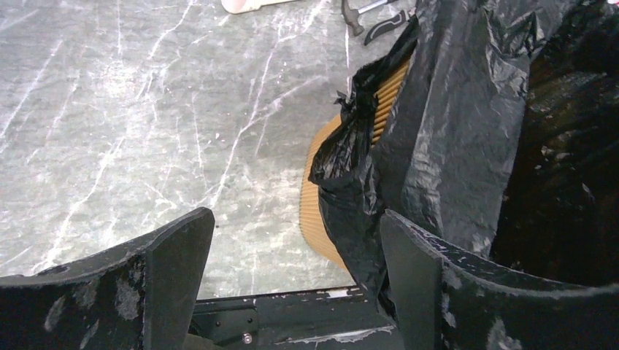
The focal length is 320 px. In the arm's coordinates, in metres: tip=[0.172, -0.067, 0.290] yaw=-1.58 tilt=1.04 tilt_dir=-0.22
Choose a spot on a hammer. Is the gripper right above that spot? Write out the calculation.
Hammer: at (351, 14)
Where the gripper would land: (230, 211)
Error right in the image ~ 0.169 m
Error up in the image ~ 0.308 m
Image right, in the arm's axes = (cos(yaw), sin(yaw)) = (cos(-1.58), sin(-1.58)) = (-0.009, -1.000)
Image up, in the arm's axes = (-sin(yaw), cos(yaw)) = (1.000, -0.009)
Move = error right * image right + error up * image up = 0.169 * (-0.009, -1.000) + 0.308 * (1.000, -0.009) = (0.306, -0.172) m
New position = tip + move = (0.172, -0.067) + (0.306, -0.172) = (0.478, -0.239) m
Length of the move = sqrt(0.306**2 + (-0.172)**2) = 0.351 m
Lined up (within 0.02 m)? 0.351 >= 0.02, so no
